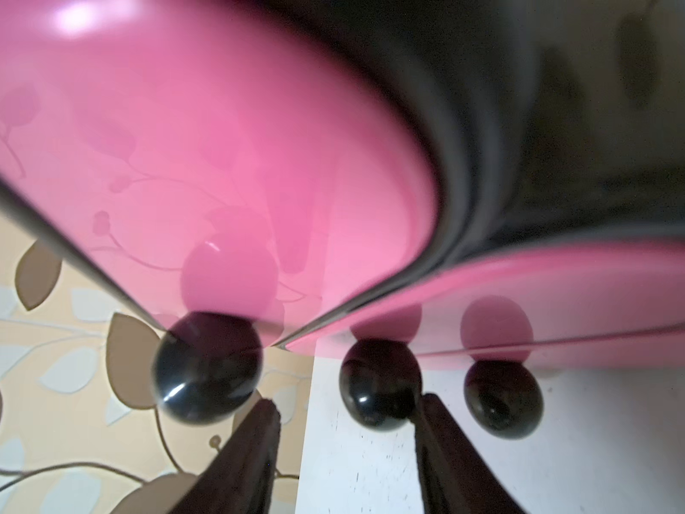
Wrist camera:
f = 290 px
Query: How far from the camera would you say the spot at pixel (40,254) is?
Result: That's 44.1 centimetres.
Query: How far from the camera would you say the spot at pixel (162,357) is?
Result: That's 8.3 centimetres.
Query: How far from the camera would you say the spot at pixel (204,477) is?
Result: That's 6.3 centimetres.
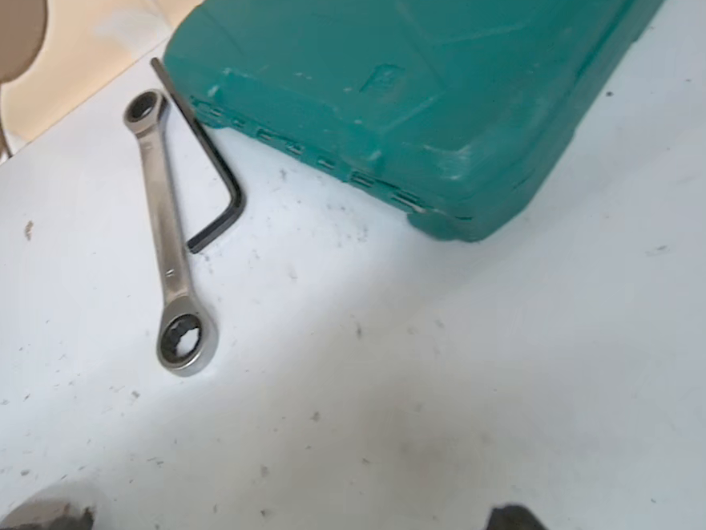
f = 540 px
Query: How far from the camera would you say the spot at pixel (643,509) is?
Result: That's 20.1 centimetres.
Query: How far from the camera would you say the spot at pixel (155,26) is?
Result: That's 44.7 centimetres.
Query: How far from the camera would you say the spot at pixel (143,36) is?
Result: That's 44.7 centimetres.
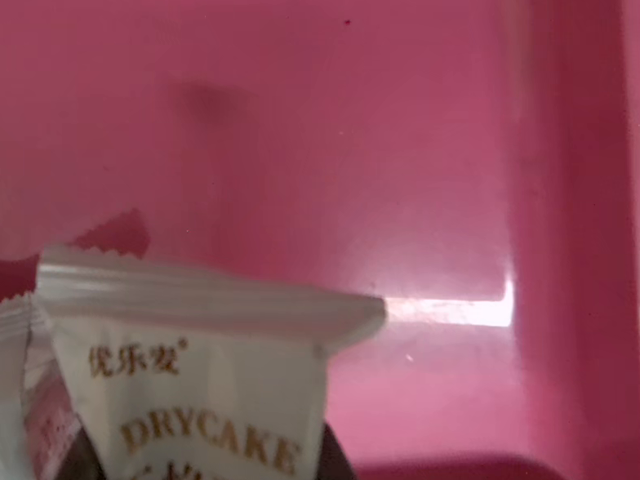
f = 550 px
Query: How far from the camera would you say the spot at pixel (489,22) is?
Result: That's 12.8 centimetres.
Query: How far from the camera would you say the spot at pixel (461,325) is?
Result: That's 14.9 centimetres.
Query: How far from the camera would you say the spot at pixel (64,91) is?
Result: That's 12.2 centimetres.
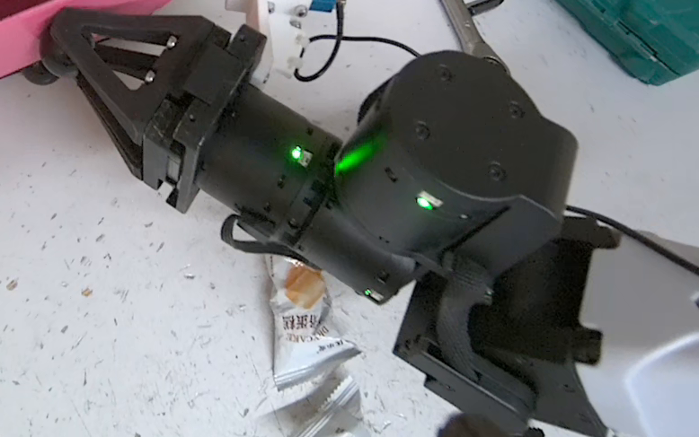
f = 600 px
Query: How far from the camera would you say the spot at pixel (499,310) is?
Result: That's 28.7 centimetres.
Query: How far from the camera would you say the spot at pixel (109,217) is?
Result: That's 36.7 centimetres.
Query: How far from the camera would you say the spot at pixel (103,400) is?
Result: That's 34.1 centimetres.
